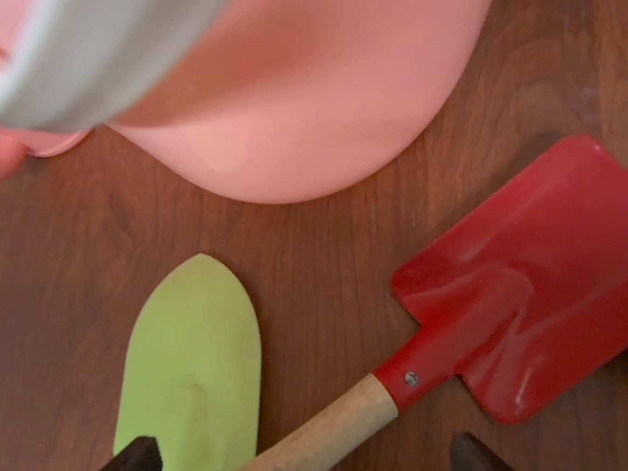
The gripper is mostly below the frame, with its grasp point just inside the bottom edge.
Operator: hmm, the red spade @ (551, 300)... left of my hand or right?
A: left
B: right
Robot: B
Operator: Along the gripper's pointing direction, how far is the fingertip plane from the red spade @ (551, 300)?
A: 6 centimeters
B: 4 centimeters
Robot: B
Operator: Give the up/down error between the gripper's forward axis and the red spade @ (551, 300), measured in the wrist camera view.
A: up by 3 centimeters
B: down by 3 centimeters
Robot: A
